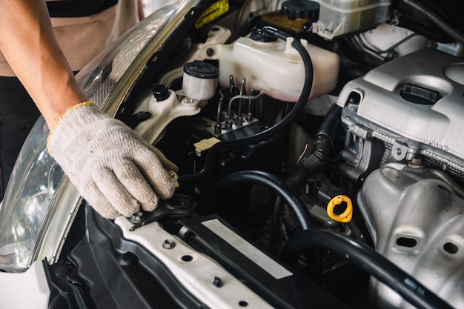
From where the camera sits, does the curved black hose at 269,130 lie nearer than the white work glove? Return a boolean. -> false
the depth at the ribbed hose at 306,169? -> 3.9 ft
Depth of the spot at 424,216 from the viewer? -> 3.5 ft
